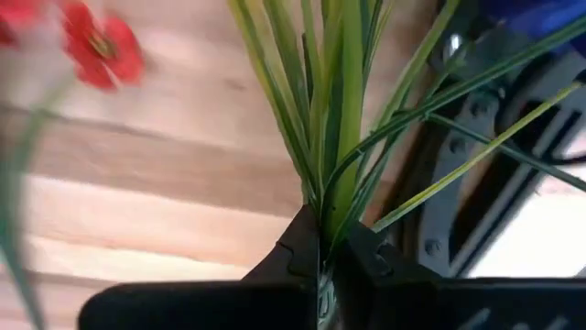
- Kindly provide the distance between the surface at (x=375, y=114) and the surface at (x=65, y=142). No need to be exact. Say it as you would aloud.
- seventeen centimetres
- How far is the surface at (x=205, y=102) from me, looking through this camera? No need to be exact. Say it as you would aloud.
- sixteen centimetres
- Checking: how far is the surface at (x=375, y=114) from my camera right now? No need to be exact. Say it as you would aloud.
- sixteen centimetres
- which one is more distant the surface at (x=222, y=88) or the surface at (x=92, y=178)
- the surface at (x=92, y=178)
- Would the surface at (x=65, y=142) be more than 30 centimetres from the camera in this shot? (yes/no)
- no
